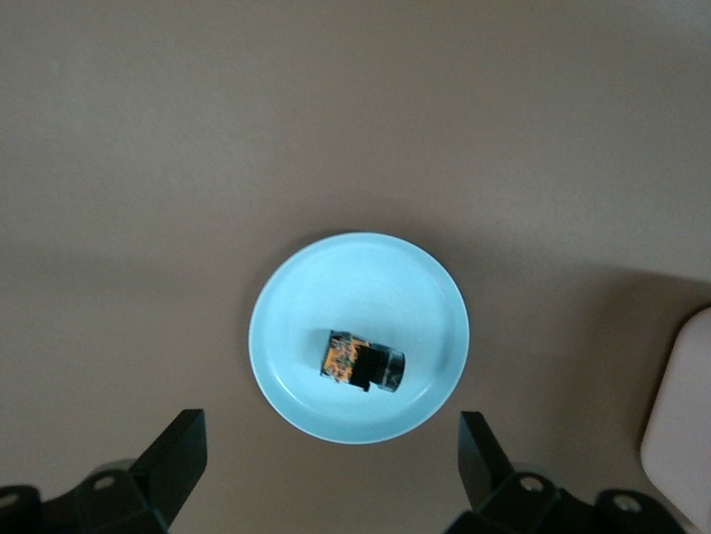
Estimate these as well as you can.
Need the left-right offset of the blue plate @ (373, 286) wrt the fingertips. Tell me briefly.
Just about 2.3 cm right.
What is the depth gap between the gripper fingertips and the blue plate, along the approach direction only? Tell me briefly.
21.0 cm along the approach axis.
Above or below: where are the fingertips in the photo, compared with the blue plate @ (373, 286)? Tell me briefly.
In the photo, the fingertips are below the blue plate @ (373, 286).
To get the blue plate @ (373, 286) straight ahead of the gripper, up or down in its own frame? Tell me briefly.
Go up.
